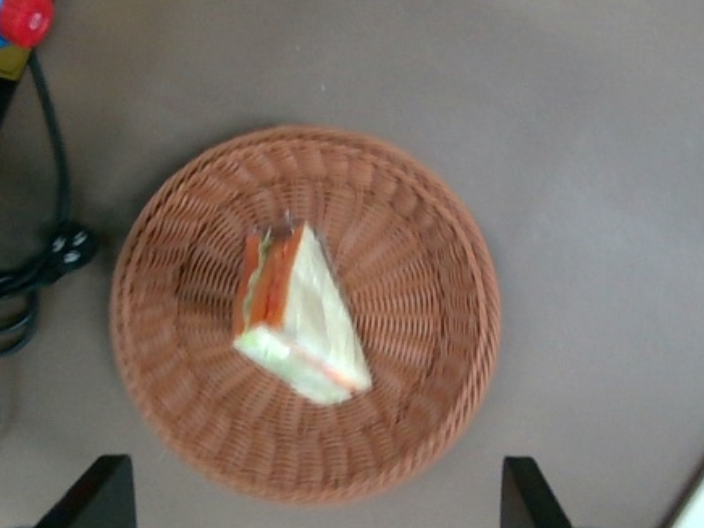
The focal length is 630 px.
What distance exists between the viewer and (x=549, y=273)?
0.52 metres

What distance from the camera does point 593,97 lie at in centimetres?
49.6

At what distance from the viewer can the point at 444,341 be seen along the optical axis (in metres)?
0.51

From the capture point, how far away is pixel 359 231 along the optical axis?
49.6 centimetres

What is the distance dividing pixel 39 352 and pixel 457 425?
0.35 meters

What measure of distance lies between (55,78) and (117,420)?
0.934 feet

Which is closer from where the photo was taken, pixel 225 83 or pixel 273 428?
pixel 225 83

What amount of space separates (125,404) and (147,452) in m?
0.05

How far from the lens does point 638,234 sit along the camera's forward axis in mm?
514

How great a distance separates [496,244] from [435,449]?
17.2 cm

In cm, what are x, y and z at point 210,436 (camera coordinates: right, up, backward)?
(-11.4, -13.9, -50.8)

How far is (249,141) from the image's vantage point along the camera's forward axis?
1.476 ft

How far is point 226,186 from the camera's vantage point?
1.573 ft

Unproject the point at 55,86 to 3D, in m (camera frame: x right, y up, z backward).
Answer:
(-0.232, 0.139, -0.495)

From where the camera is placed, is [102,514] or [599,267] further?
[599,267]

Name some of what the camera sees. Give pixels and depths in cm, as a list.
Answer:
- sandwich (296, 320): 40.5 cm
- basket (446, 385): 49.7 cm

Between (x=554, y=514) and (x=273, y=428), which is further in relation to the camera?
(x=273, y=428)

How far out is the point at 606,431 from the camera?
0.54m
